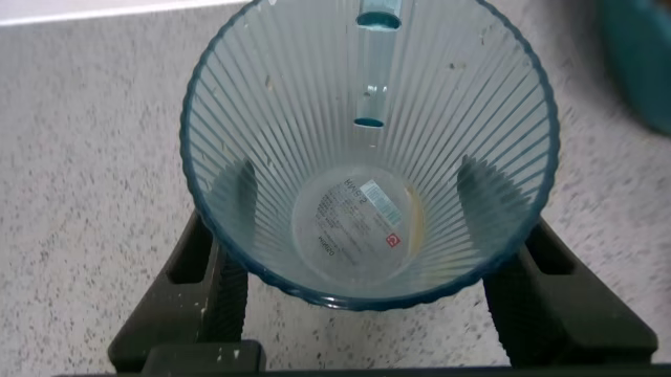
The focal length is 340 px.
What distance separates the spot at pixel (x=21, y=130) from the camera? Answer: 13.4 in
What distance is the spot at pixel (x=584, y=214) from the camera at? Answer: 8.8 in
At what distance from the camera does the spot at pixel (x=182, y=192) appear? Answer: 11.1 in
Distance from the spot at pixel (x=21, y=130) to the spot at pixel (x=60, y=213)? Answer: 4.8 in
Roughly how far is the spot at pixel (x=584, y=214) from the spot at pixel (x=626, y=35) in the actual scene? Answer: 4.6 in
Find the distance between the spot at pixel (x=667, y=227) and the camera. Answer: 8.4 in
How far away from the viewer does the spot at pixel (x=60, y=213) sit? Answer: 11.5 in
